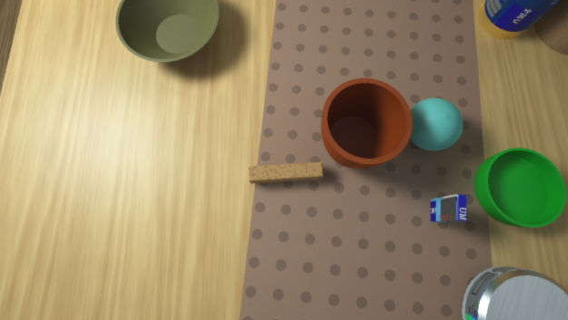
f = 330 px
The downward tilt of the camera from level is 79 degrees.
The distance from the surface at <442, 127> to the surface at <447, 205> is 6.7cm.
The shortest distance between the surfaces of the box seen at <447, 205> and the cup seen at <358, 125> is 5.7cm.
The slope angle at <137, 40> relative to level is 52 degrees.
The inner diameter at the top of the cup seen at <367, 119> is 6.5cm.
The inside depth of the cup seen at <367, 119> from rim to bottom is 6.5cm.
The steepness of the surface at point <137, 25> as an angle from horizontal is 51 degrees.
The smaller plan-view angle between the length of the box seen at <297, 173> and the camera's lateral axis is 3 degrees.
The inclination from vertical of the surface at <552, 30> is 1 degree.
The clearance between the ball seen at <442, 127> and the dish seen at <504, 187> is 3.6cm.
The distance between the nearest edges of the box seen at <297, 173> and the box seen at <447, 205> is 10.6cm.
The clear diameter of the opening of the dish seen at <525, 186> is 6.7cm.
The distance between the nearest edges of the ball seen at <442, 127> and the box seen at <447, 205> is 4.3cm.
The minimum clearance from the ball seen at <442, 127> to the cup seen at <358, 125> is 1.5cm.
